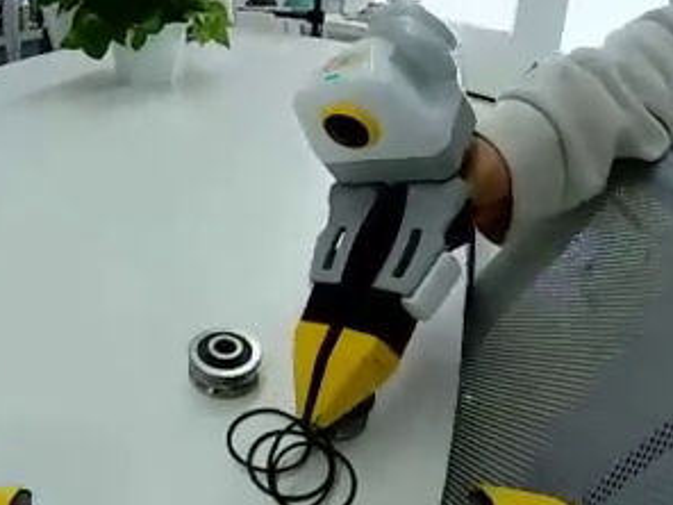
(1) Tell me if point [433, 226] is beyond 40 centimeters from the camera. True or false?
Solution: false
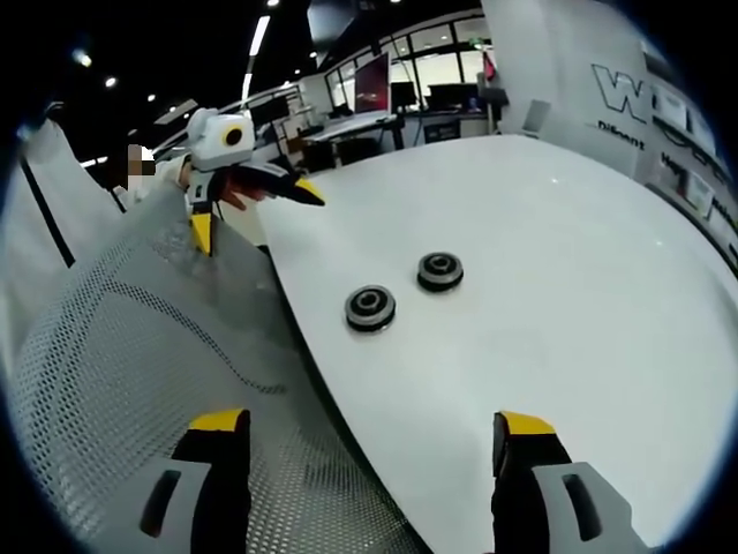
(2) Tell me if point [490, 233] is beyond 60 centimeters from the camera. True or false?
Solution: false
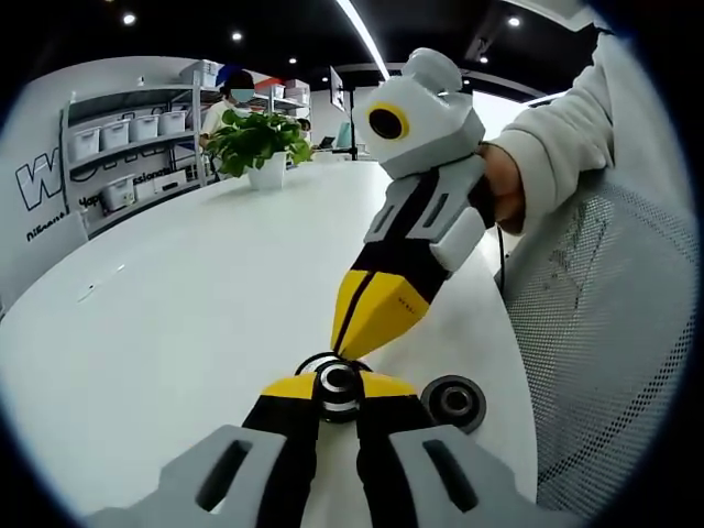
(3) Tell me if point [197, 207] is beyond 98 centimeters from the camera. True or false?
Solution: false
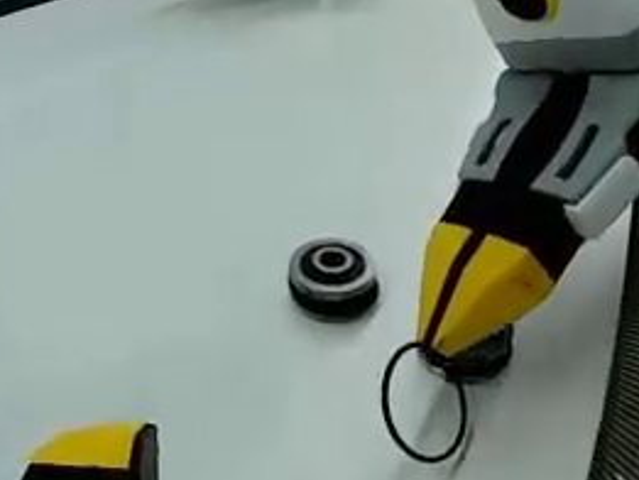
(4) Tell me if point [69, 118] is beyond 20 centimeters from the camera. True or false?
Solution: true
